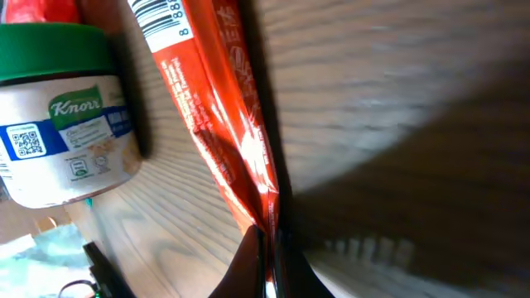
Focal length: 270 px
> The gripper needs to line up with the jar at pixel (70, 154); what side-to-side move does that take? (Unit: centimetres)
I'd say 9.1cm left.
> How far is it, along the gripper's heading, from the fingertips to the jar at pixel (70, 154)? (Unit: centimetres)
4.1cm from the fingertips.
